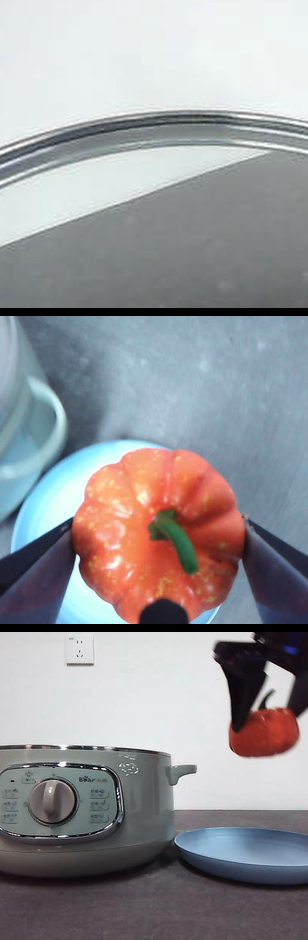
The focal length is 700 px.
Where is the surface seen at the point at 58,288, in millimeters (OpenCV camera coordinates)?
(-102, 144, 759)

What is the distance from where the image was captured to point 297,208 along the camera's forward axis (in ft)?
2.433

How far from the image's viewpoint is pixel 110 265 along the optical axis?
764 millimetres

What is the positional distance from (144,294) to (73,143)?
0.566 meters

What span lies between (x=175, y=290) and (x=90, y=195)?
0.193 metres

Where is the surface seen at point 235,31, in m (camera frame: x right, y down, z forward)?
(0.088, -0.130, 0.768)

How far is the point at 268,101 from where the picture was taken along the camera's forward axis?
0.814 metres

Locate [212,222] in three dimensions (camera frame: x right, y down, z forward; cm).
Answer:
(6.4, 7.4, 76.8)

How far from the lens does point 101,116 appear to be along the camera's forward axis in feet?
2.590

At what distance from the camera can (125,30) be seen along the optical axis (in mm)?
749

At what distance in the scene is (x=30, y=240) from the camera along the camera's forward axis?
0.849m

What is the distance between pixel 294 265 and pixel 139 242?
188 millimetres

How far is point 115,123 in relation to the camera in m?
0.165

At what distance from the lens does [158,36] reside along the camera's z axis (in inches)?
29.85

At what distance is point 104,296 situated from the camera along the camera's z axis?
2.381 ft

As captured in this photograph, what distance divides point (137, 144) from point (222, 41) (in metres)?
0.619
